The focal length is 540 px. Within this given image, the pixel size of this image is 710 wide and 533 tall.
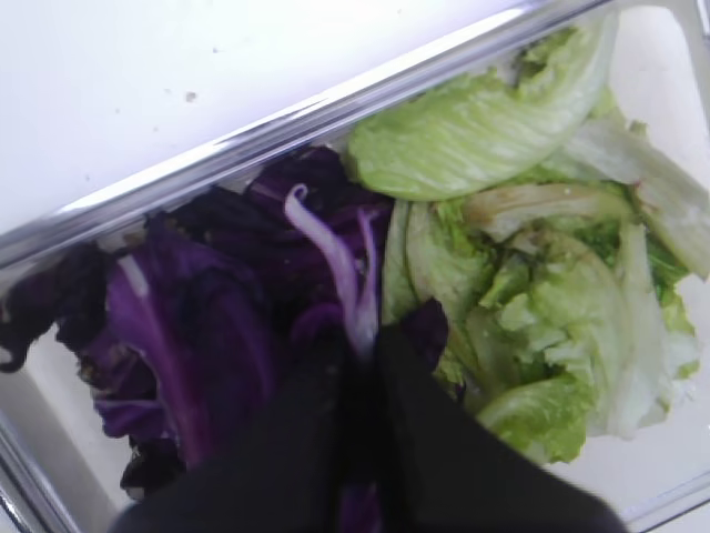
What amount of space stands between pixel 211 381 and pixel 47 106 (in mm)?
91

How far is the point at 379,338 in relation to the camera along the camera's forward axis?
0.358 feet

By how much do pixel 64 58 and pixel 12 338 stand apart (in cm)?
7.8

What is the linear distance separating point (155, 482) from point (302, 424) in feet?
0.31

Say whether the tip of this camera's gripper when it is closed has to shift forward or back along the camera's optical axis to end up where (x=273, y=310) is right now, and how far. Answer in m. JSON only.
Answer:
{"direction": "forward", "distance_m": 0.031}

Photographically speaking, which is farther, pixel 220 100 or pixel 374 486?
pixel 220 100

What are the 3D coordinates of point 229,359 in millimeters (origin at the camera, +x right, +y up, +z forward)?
(-33, -31, 143)

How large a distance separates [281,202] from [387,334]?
0.06m

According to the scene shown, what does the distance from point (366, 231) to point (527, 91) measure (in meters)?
0.06

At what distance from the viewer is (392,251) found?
0.515ft

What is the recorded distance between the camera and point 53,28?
5.96 inches

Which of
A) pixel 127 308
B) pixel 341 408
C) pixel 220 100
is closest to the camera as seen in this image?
pixel 341 408

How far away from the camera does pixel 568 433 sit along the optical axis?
0.16 meters

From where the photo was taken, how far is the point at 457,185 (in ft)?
0.49

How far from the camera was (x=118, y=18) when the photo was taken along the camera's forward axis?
15.3 cm

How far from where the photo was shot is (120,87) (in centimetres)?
15.7

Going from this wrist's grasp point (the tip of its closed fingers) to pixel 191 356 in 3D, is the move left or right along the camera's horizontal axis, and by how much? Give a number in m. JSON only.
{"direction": "left", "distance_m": 0.044}

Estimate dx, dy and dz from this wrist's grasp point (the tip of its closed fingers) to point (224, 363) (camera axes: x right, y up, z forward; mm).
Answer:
(-35, -4, 22)

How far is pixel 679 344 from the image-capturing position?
17.1 centimetres

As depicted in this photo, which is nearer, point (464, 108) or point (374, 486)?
point (374, 486)

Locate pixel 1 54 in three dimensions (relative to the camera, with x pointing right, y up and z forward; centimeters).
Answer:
(-9.8, 5.1, 15.1)

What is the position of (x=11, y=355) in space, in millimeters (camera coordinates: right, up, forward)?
(-81, -27, 130)

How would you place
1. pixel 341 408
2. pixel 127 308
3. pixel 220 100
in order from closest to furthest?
pixel 341 408 < pixel 127 308 < pixel 220 100

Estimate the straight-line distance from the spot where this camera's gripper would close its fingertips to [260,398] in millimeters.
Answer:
37

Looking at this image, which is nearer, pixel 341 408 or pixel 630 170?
pixel 341 408

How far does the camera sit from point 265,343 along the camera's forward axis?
145 mm
